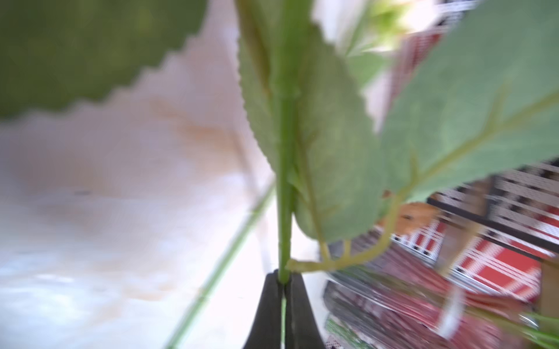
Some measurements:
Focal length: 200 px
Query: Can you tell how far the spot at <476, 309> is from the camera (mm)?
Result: around 218 millimetres
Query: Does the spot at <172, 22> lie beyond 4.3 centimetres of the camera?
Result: yes
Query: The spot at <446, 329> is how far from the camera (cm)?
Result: around 22.7 centimetres
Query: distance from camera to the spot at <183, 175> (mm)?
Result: around 113 millimetres
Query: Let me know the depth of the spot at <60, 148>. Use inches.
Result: around 2.9 inches
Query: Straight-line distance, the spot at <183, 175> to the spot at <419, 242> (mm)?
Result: around 861 millimetres
